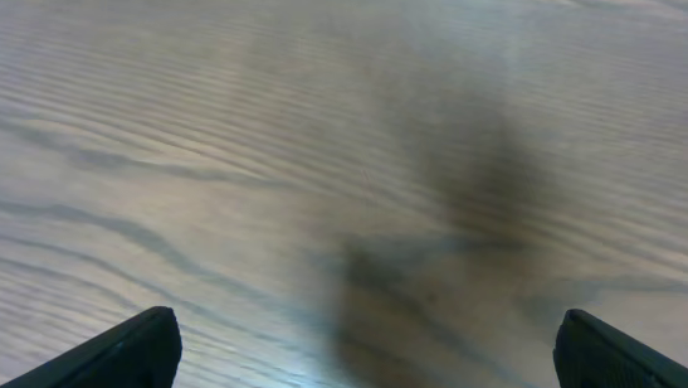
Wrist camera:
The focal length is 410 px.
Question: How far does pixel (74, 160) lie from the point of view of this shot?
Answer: approximately 284 millimetres

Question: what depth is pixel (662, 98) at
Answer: approximately 243 millimetres

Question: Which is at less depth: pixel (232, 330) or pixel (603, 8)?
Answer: pixel (232, 330)

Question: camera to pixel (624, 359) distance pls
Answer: approximately 68 millimetres

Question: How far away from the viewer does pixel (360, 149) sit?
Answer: approximately 258 millimetres

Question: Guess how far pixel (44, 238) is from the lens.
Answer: approximately 265 millimetres

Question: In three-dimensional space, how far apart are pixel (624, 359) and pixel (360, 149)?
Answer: approximately 202 millimetres

